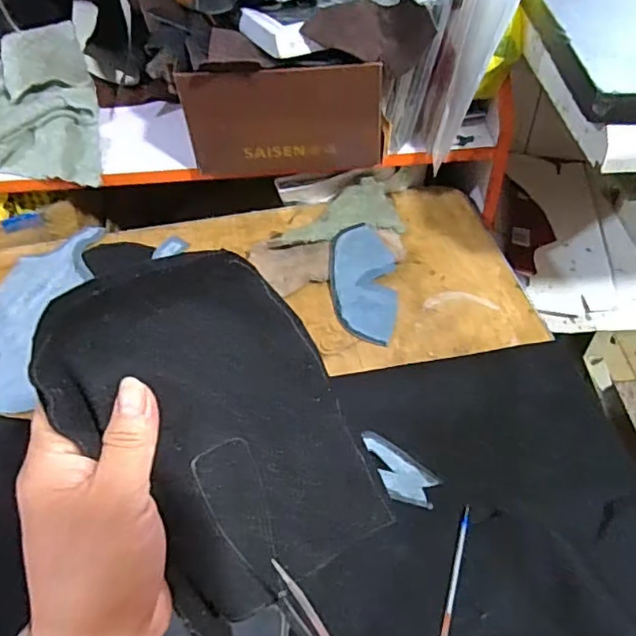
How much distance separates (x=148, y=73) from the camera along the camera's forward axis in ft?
2.587

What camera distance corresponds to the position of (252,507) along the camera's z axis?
0.262m

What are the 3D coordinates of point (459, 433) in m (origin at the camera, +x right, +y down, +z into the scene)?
(0.127, 0.103, 0.510)

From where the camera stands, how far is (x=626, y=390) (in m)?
1.167

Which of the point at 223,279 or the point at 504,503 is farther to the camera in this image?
the point at 504,503

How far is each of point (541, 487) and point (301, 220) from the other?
0.423 metres

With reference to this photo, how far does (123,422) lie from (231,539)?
0.225 feet

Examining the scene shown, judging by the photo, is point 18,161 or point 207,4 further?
point 18,161

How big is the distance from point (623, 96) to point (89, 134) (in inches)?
23.21

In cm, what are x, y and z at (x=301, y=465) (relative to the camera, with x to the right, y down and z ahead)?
(-0.8, 7.8, 30.4)

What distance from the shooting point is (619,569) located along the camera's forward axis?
419 millimetres

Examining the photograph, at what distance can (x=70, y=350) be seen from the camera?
9.84 inches

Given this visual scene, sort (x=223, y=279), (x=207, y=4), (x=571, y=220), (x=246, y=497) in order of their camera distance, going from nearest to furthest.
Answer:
(x=246, y=497) → (x=223, y=279) → (x=207, y=4) → (x=571, y=220)

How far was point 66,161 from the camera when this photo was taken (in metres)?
0.665

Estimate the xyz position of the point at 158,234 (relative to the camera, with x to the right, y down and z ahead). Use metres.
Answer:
(-0.196, -0.103, 0.720)

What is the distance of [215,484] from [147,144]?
22.07 inches

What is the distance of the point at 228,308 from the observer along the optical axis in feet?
0.970

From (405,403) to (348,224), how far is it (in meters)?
0.240

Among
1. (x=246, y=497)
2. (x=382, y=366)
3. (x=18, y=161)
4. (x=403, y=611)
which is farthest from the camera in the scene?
(x=18, y=161)

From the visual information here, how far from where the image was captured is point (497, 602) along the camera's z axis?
412mm

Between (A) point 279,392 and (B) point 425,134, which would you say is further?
(B) point 425,134

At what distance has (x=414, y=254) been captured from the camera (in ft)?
2.173

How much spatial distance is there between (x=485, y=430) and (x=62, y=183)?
531mm
